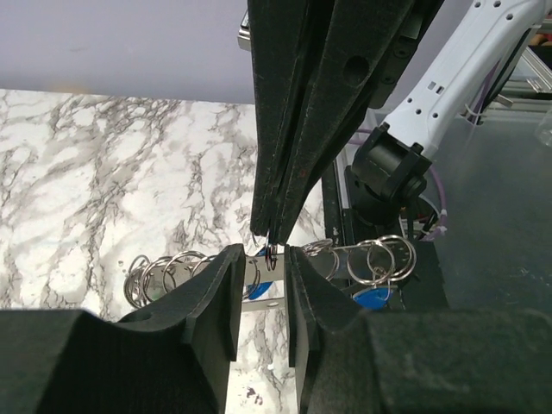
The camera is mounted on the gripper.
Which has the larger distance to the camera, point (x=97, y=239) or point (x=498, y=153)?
Point (x=498, y=153).

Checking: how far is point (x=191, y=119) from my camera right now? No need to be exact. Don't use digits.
Sixty-three centimetres.

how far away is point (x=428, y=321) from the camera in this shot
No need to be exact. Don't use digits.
Three centimetres.

